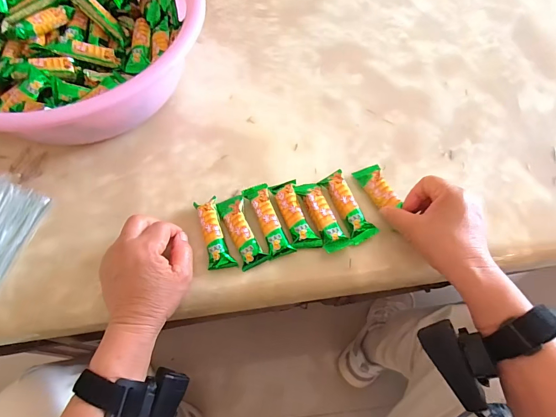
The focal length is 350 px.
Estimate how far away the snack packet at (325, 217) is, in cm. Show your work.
Endpoints: (306, 184), (339, 250)
Actual span ≈ 8.5 cm
Apparent span = √((339 - 306)² + (250 - 184)²) = 74 px
Depth = focal length × actual span / apparent span = 350 × 8.5 / 74 = 40.2 cm
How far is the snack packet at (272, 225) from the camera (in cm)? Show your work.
Endpoints: (253, 186), (283, 255)
Actual span ≈ 8.6 cm
Apparent span = √((283 - 253)² + (255 - 186)²) = 75 px
Depth = focal length × actual span / apparent span = 350 × 8.6 / 75 = 40.1 cm
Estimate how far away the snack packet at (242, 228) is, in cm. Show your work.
Endpoints: (227, 199), (256, 265)
Actual span ≈ 8.2 cm
Apparent span = √((256 - 227)² + (265 - 199)²) = 72 px
Depth = focal length × actual span / apparent span = 350 × 8.2 / 72 = 39.9 cm
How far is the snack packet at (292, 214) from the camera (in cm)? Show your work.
Endpoints: (282, 183), (309, 248)
Actual span ≈ 8.0 cm
Apparent span = √((309 - 282)² + (248 - 183)²) = 70 px
Depth = focal length × actual span / apparent span = 350 × 8.0 / 70 = 40.0 cm
